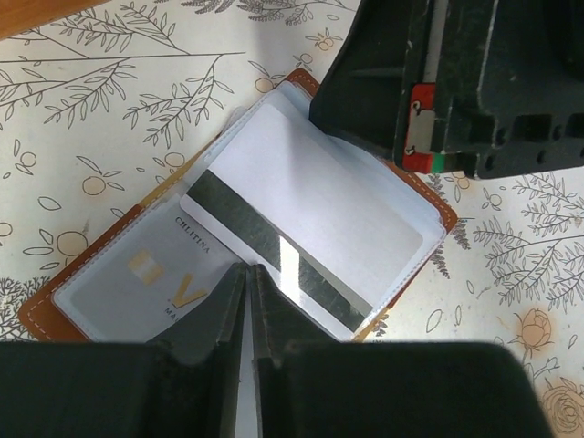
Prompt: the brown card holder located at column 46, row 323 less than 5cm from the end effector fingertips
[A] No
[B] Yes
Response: [A] No

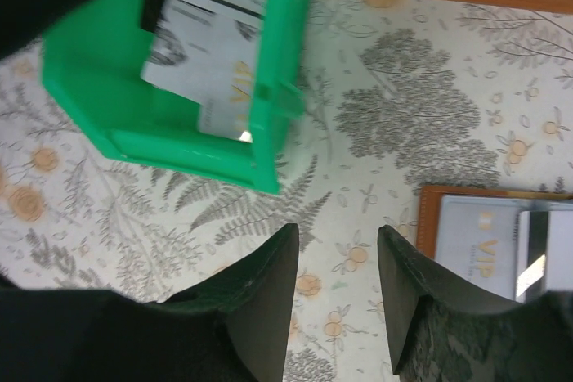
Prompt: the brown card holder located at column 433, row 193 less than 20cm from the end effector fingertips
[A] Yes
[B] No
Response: [A] Yes

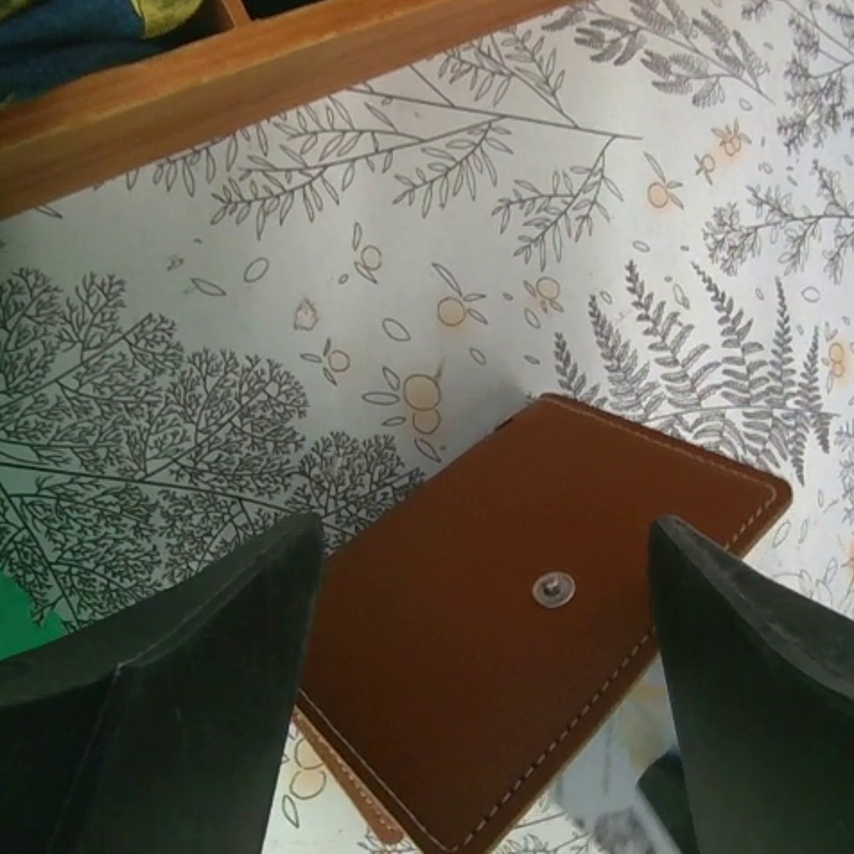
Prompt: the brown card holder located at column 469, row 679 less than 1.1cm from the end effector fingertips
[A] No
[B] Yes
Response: [A] No

